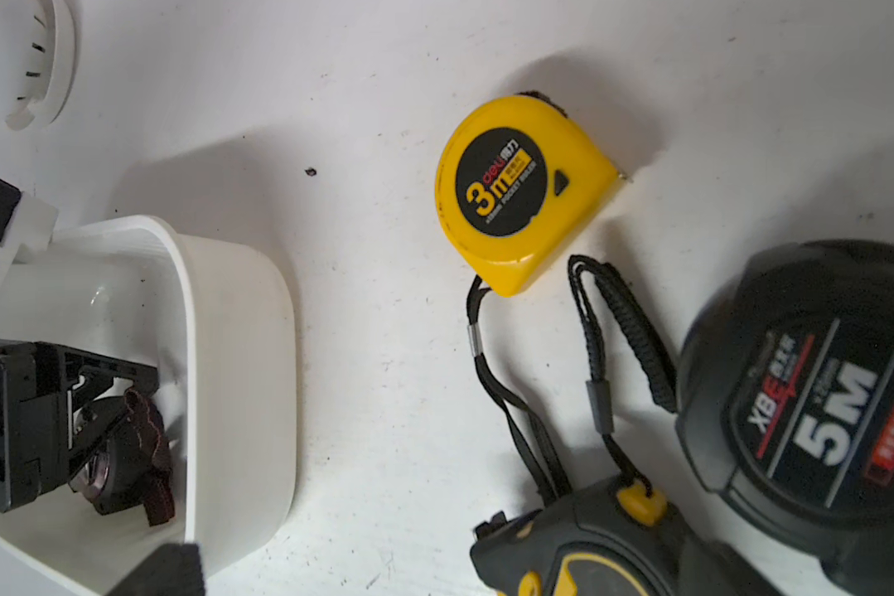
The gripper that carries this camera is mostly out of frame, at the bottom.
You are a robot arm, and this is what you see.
Prompt: In the left-right direction, how far is the yellow tape measure near 526,176 from the fingers?
Response: 2.9 cm right

Prompt: Quick check: fingertips to the yellow tape measure near 526,176, along the approach axis, how far?
Response: 11.6 cm

